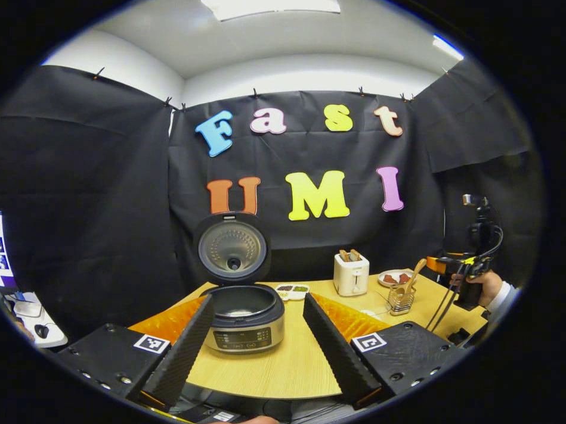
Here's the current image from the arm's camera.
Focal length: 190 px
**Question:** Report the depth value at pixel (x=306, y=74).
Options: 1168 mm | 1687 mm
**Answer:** 1168 mm

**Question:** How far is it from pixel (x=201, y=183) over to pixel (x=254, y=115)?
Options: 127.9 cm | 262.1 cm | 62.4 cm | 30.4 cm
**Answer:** 62.4 cm

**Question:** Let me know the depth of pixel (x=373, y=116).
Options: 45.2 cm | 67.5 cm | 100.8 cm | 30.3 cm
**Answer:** 100.8 cm

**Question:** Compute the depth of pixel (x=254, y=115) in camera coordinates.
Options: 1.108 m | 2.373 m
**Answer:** 1.108 m

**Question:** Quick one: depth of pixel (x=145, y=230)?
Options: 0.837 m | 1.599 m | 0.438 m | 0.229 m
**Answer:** 0.837 m

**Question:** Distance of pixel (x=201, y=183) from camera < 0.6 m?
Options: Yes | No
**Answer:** No

